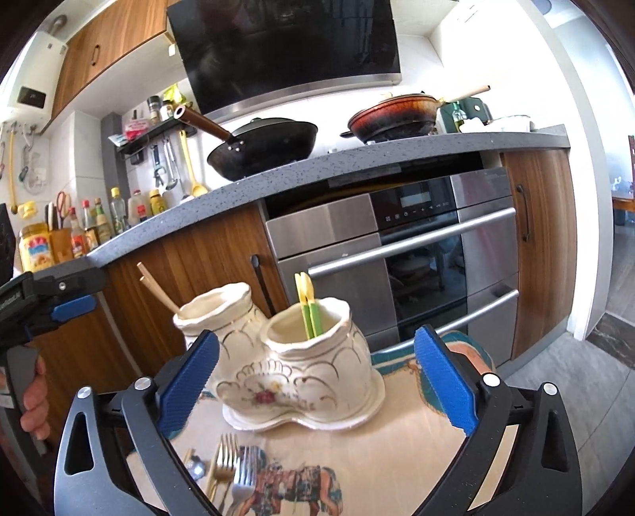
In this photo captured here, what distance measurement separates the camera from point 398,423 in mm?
186

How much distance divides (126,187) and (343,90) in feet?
3.62

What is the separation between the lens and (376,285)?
0.48 m

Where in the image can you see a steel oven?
(405, 254)

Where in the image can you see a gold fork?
(222,464)

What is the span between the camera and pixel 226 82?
0.73m

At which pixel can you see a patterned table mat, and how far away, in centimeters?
(397, 457), 14.9 centimeters

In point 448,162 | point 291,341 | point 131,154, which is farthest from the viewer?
point 131,154

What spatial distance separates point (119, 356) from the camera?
1.426 ft

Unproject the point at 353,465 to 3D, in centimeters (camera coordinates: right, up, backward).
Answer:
(3.0, -17.5, -15.5)

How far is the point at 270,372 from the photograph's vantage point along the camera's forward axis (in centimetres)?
18.7

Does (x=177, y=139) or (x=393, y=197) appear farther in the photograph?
(x=177, y=139)

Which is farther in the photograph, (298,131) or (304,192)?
(298,131)

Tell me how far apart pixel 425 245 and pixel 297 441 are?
42.1 cm

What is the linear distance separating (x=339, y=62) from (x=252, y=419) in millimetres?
1147

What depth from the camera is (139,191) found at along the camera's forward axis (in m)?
0.88

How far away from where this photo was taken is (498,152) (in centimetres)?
45.0

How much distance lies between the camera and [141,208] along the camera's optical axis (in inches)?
30.99

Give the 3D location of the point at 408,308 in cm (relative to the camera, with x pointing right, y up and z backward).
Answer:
(19.5, -10.0, -49.6)

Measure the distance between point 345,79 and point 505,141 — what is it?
2.364ft

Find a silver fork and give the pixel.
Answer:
(243,476)

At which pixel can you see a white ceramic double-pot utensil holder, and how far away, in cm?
(302, 373), 17.3 cm

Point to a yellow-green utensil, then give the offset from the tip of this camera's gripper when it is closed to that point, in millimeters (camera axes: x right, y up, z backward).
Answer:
(306,307), offset (-12, -6, -103)
